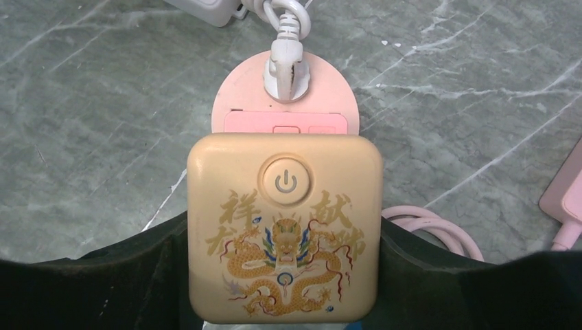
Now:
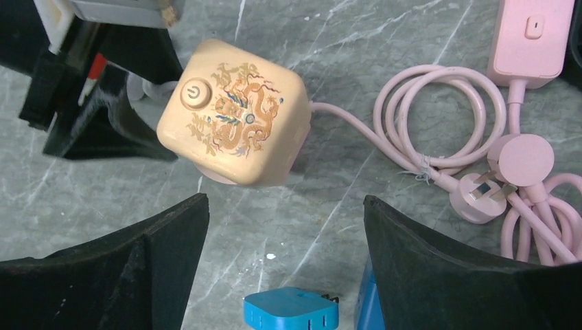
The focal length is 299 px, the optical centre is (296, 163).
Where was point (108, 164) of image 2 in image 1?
[76, 100]
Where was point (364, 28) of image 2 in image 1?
[441, 85]
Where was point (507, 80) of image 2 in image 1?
[563, 218]
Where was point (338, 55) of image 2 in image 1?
[400, 101]
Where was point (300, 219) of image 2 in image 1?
hidden
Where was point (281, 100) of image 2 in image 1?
moved
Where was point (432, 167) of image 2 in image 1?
hidden
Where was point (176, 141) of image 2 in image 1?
moved
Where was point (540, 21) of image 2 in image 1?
out of view
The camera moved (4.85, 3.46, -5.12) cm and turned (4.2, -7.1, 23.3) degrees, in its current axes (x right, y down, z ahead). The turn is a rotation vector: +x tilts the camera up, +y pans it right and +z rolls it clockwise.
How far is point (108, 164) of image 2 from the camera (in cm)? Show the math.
In image 1: (76, 100)
Lens distortion: small
Without the rotation = (76, 100) rotated by (-4.2, 7.1, -23.3) degrees = (126, 203)
Disparity in y = 203 - 164 = 39 px
Pixels from centre = 203 - 163 = 40 px
Depth = (focal length * move down - pixels from centre * move ahead) / disparity = (299 * 3.46 - 40 * (-5.12)) / 39 = (1034.54 - (-204.8)) / 39 = 1239.34 / 39 = 31.8 cm
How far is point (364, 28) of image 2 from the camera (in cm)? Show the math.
In image 1: (441, 85)
Lens distortion: small
Without the rotation = (441, 85) rotated by (-4.2, 7.1, -23.3) degrees = (443, 43)
Disparity in x = 443 - 364 = 79 px
Pixels from centre = 443 - 296 = 147 px
Depth = (focal length * move right - pixels from centre * move ahead) / disparity = (299 * 4.85 - 147 * (-5.12)) / 79 = (1450.15 - (-752.64)) / 79 = 2202.79 / 79 = 27.9 cm
